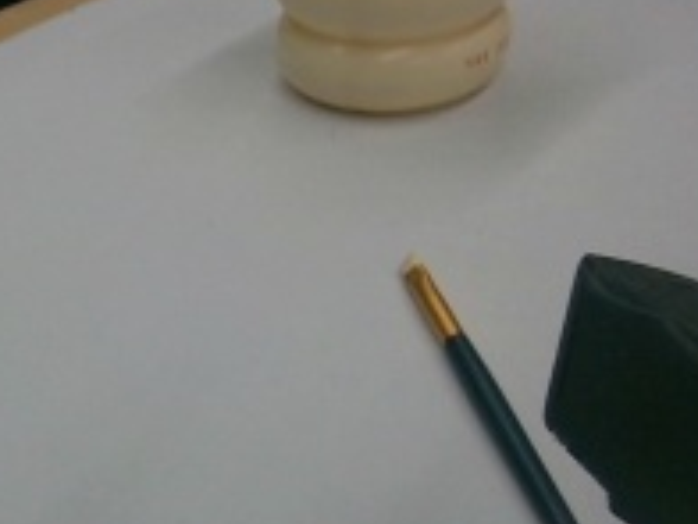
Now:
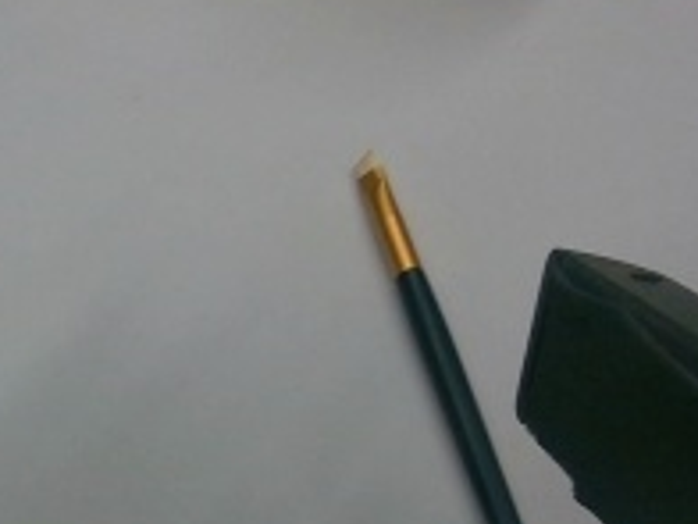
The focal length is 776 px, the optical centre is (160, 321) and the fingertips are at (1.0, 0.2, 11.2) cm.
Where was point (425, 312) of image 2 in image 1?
[473, 367]
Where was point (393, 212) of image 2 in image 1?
[436, 295]
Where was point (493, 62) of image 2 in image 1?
[509, 190]
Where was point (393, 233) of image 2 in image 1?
[438, 311]
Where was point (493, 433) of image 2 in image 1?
[541, 456]
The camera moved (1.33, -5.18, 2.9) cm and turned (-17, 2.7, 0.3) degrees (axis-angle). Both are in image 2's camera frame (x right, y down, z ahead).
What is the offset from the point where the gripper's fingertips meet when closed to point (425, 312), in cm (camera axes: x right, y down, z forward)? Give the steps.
Match in image 1: (473, 367)
Lens distortion: small
Corrected for the turn = (473, 367) rotated by (17, -2.7, -0.3) degrees = (438, 133)
Parallax in y = 133 - 312 = -179 px
Pixels from centre = 133 - 321 = -188 px
Depth = (focal length × move down - pixels from centre × move ahead) / parallax = (776 × (-5.18) - (-188) × 2.9) / (-179) = (-4019.68 - (-545.2)) / (-179) = -3474.48 / (-179) = 19.4 cm
Right of the camera = (x - centre x) × depth / focal length = (425 - 160) × 19.4 / 776 = 6.6 cm
Down from the camera = (y - centre y) × depth / focal length = (312 - 321) × 19.4 / 776 = -0.2 cm
From the fingertips = (right, down, depth) - fingertips = (6.6, -0.2, 19.4) - (1.0, 0.2, 11.2) = (5.6, -0.4, 8.2) cm
Would closing now pinch that exact spot? no
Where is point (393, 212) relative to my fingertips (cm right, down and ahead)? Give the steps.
Match in image 1: (436, 295)
Lens distortion: small
Corrected for the turn = (436, 295) rotated by (17, -2.7, -0.3) degrees = (409, 56)
Parallax in y = 56 - 212 = -156 px
Pixels from centre = 56 - 321 = -265 px
Depth = (focal length × move down - pixels from centre × move ahead) / parallax = (776 × (-5.18) - (-265) × 2.9) / (-156) = (-4019.68 - (-768.5)) / (-156) = -3251.18 / (-156) = 20.8 cm
Right of the camera = (x - centre x) × depth / focal length = (393 - 160) × 20.8 / 776 = 6.2 cm
Down from the camera = (y - centre y) × depth / focal length = (212 - 321) × 20.8 / 776 = -2.9 cm
From the fingertips = (right, down, depth) - fingertips = (6.2, -2.9, 20.8) - (1.0, 0.2, 11.2) = (5.2, -3.1, 9.6) cm
Would closing now pinch that exact spot? no
